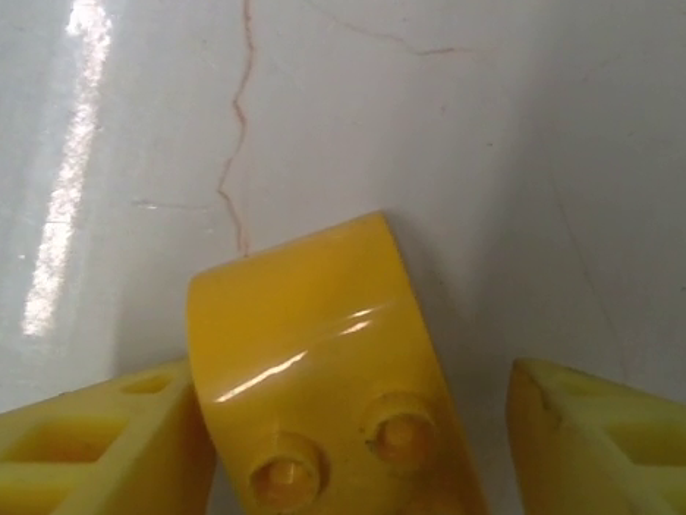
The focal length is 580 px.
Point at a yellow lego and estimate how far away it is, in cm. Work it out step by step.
Position in the image: (332, 420)
Endpoints: (215, 446), (438, 368)
Apparent span = √((438 - 215)² + (446 - 368)²) = 236 px
True span ≈ 3.0 cm
Distance from the camera = focal length × true span / apparent span = 580 × 3.0 / 236 = 7.4 cm
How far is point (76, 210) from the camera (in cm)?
8.9
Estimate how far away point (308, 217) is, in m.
0.091
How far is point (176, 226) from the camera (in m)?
0.090
